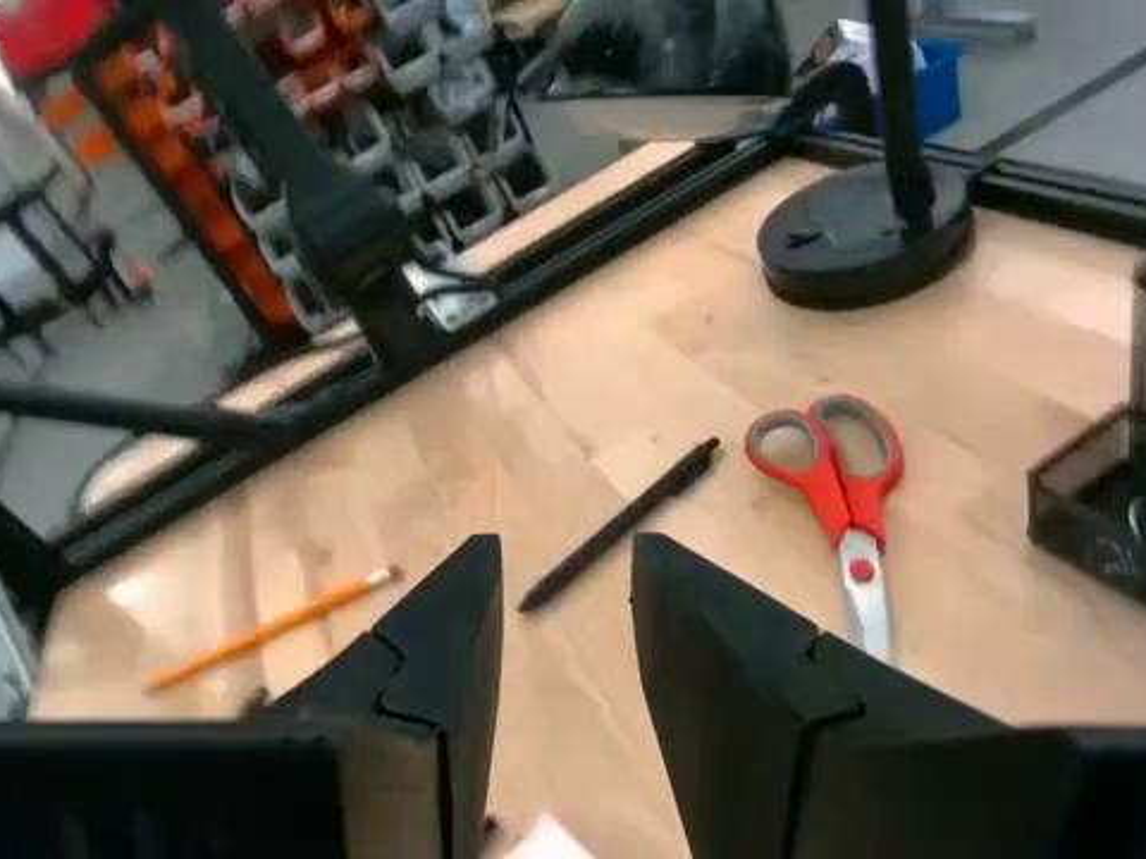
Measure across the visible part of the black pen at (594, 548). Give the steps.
Physical size: about 14.3 cm
Endpoints: (521, 612), (717, 444)
Size in pixels = sqrt((717 - 521)^2 + (612 - 444)^2) = 258 px
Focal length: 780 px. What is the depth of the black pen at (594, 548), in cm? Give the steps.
Depth = focal length * physical size / size in pixels = 780 * 14.3 / 258 = 43.2 cm
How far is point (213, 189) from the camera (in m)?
2.254
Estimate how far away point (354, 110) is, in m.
2.050
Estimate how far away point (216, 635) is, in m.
0.506
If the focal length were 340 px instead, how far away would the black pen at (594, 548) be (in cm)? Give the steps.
Depth = focal length * physical size / size in pixels = 340 * 14.3 / 258 = 18.8 cm
